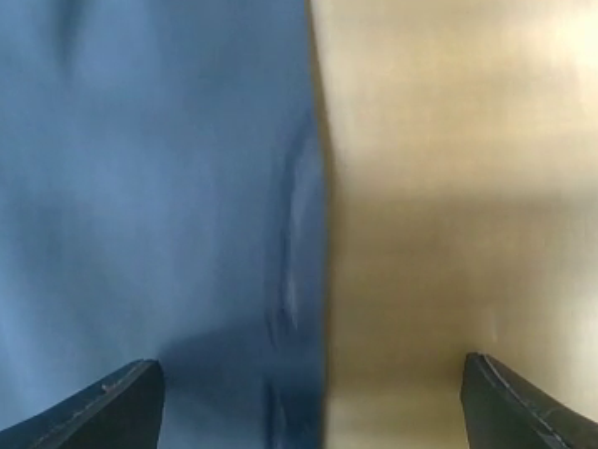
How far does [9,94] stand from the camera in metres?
0.15

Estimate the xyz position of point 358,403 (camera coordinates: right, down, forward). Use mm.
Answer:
(14, 42, 153)

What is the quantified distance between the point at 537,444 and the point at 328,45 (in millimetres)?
86

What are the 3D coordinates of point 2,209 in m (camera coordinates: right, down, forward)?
(-0.066, -0.003, 0.152)

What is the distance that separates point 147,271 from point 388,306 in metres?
0.06

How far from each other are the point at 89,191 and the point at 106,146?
0.43 inches

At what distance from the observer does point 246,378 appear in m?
0.15

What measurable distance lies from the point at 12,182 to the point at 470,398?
0.366ft

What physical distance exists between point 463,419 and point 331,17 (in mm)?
93

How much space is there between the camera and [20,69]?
145mm

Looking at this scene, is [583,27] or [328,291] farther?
[328,291]

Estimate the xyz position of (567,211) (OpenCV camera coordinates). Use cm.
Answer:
(5.5, -0.3, 13.3)

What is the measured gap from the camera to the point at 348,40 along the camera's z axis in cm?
13.6

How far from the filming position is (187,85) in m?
0.14

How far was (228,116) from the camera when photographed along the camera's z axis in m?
0.14

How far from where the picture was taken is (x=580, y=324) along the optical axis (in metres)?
0.14

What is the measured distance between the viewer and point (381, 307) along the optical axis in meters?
0.15

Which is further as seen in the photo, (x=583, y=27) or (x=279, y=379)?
(x=279, y=379)

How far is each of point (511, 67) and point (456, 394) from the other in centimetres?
7.2

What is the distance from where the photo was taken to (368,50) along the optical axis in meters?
0.14
